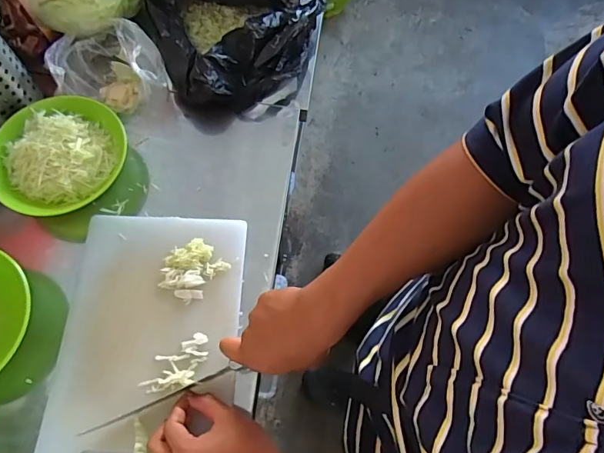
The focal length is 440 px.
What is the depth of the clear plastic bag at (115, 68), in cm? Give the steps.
Opposite edges: (57, 92), (157, 49)
True size: about 15.5 cm
Size in pixels = sqrt((157 - 57)^2 + (92 - 49)^2) = 109 px
Distance = focal length * true size / size in pixels = 440 * 15.5 / 109 = 62.6 cm
